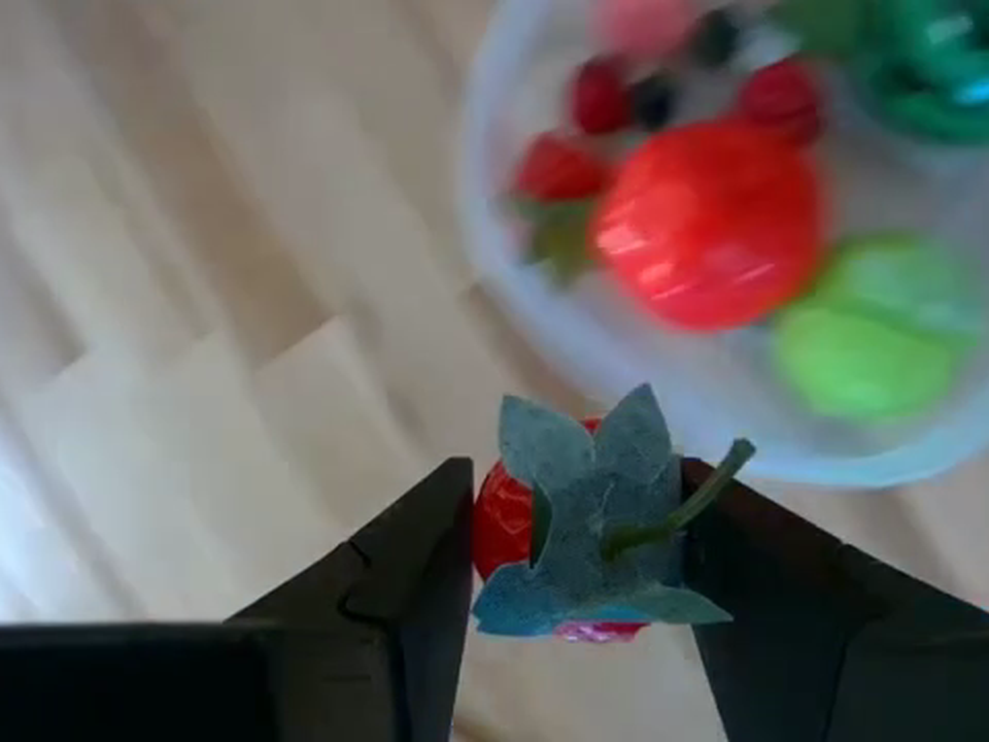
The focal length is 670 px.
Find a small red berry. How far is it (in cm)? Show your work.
Location: (598, 89)
Edge pixels: (594, 58), (604, 132)
Apparent span = √((604 - 594)² + (132 - 58)²) = 75 px
Physical span ≈ 2.1 cm
Distance from the camera = focal length · physical span / apparent span = 670 · 2.1 / 75 = 18.8 cm
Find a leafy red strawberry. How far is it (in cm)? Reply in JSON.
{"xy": [563, 174], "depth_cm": 19.4}
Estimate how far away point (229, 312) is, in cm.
25.0
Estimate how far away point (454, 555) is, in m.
0.082
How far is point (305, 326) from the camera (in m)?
0.245
